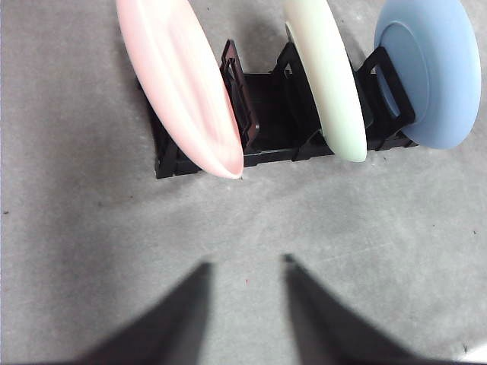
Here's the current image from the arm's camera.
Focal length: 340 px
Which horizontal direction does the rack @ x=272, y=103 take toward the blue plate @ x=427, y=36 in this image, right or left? right
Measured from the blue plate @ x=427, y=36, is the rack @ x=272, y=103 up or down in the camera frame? down
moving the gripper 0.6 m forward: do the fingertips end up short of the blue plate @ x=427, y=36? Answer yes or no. No
